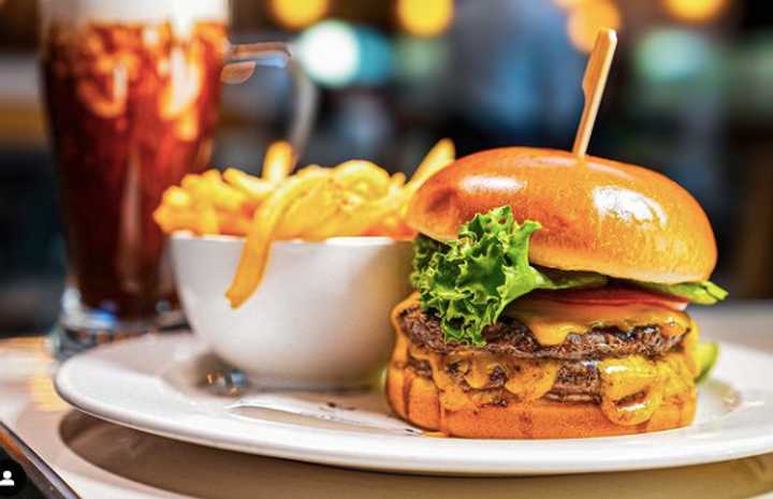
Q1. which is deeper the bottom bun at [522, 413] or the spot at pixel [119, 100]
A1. The spot at pixel [119, 100]

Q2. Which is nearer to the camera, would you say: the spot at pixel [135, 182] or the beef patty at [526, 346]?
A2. The beef patty at [526, 346]

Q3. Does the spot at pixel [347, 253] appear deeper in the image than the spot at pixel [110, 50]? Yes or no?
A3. No

